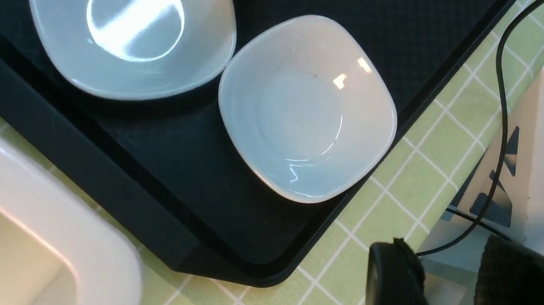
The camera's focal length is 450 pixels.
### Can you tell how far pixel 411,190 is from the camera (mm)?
371 millimeters

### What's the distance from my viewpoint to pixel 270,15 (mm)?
356 millimeters

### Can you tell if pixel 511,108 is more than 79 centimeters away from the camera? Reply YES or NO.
NO

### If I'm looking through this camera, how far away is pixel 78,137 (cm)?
27.9 centimeters

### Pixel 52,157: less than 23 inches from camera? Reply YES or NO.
YES

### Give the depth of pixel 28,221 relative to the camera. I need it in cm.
16.1 centimeters

